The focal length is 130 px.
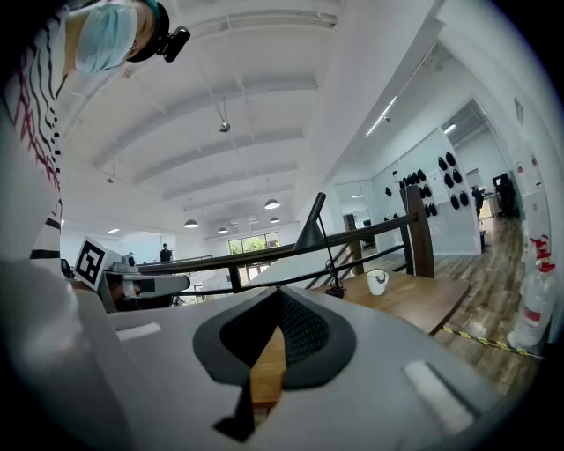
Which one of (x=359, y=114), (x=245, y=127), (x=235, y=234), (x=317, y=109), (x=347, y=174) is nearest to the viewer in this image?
(x=359, y=114)

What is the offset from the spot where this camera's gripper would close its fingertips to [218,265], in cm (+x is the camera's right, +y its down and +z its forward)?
(-42.3, 25.1, 74.8)

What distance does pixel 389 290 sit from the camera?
0.514 m

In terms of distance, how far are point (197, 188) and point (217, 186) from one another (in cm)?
72.3

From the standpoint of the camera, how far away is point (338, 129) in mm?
1837

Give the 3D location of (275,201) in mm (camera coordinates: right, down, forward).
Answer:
(-158, -697, 4452)

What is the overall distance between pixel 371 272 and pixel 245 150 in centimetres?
406.0

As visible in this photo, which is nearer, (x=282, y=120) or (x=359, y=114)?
(x=359, y=114)

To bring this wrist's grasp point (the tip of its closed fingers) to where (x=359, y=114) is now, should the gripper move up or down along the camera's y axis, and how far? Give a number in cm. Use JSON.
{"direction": "up", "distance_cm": 143.3}

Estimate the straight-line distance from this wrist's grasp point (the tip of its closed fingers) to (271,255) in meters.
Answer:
0.789

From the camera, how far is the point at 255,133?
3041 mm

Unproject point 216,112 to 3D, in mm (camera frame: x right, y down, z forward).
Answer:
(-1318, -2273, 2144)

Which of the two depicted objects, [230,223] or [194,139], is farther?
[230,223]

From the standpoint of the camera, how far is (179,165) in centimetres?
315.2

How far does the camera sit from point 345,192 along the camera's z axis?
393.7cm

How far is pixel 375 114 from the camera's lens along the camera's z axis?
1.132 m

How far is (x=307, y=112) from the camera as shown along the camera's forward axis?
8.685 ft

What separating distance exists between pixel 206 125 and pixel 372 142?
4430mm

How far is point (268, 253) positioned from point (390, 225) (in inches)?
40.73

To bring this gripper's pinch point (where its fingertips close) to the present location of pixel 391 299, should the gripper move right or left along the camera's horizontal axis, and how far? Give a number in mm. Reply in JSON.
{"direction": "right", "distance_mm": 490}

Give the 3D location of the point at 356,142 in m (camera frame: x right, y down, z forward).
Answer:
(1.156, -1.207, 1.682)

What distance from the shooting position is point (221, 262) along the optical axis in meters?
0.854

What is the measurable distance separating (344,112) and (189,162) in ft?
13.329

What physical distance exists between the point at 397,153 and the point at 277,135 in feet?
10.637

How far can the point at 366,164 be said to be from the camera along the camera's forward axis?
365.8 cm

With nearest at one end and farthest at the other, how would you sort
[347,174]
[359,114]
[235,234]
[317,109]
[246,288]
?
[246,288] < [359,114] < [317,109] < [347,174] < [235,234]
